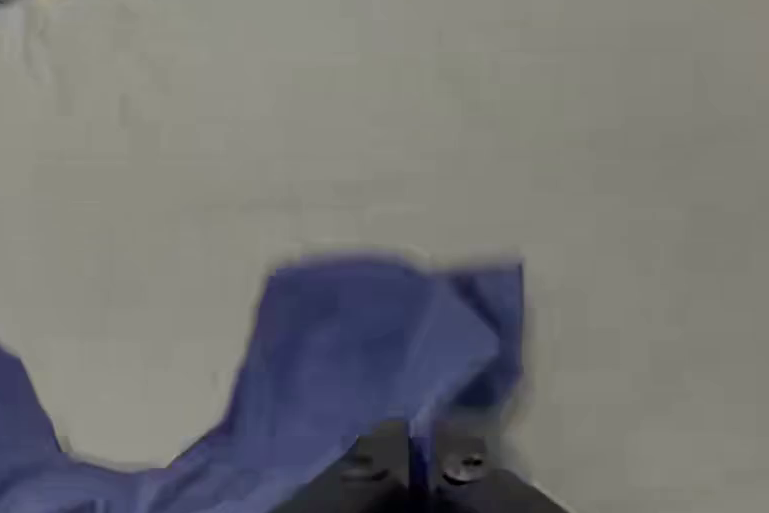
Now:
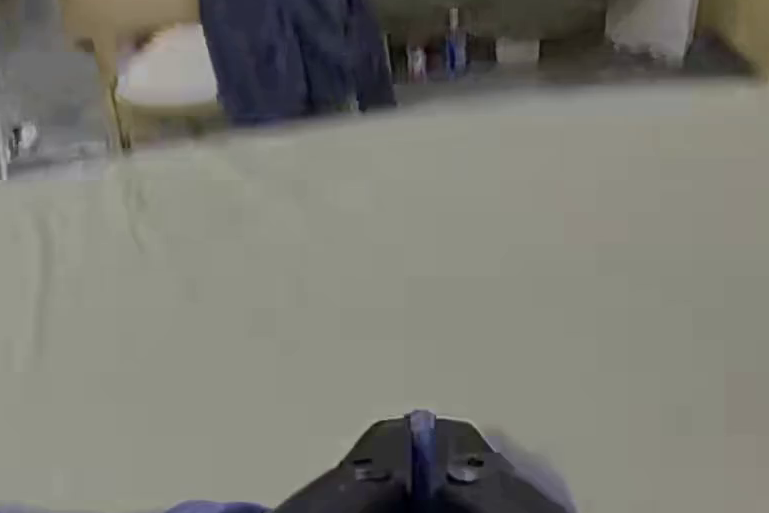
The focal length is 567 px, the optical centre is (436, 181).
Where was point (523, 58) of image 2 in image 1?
out of view
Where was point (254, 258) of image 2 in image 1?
[128, 44]
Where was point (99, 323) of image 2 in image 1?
out of view
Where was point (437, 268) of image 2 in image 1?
[299, 30]
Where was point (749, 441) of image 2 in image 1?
[624, 172]
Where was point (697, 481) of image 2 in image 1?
[556, 207]
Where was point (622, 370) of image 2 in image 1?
[478, 103]
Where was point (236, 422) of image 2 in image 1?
[78, 173]
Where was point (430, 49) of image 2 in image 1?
out of view
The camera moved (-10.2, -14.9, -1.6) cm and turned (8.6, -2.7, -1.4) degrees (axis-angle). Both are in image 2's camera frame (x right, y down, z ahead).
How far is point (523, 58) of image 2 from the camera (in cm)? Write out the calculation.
In image 1: out of view, so can't triangulate
Estimated depth ≈ 193.3 cm
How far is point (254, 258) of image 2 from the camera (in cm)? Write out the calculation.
In image 1: (128, 44)
Lens distortion: too large to triangulate
Estimated depth ≈ 57.1 cm
